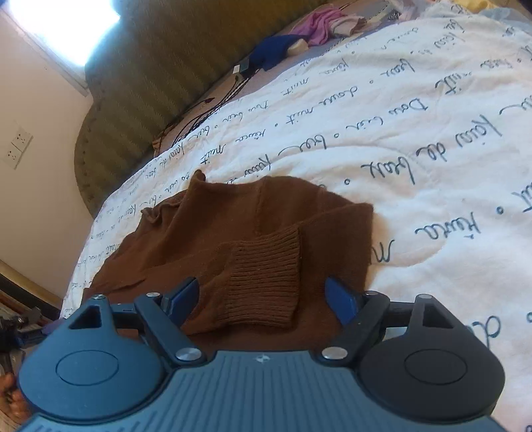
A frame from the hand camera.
Side to side, the width of the ribbed cuff located at (263, 290) is about 1.8in.
The ribbed cuff located at (263, 290) is at a depth of 6.3in.
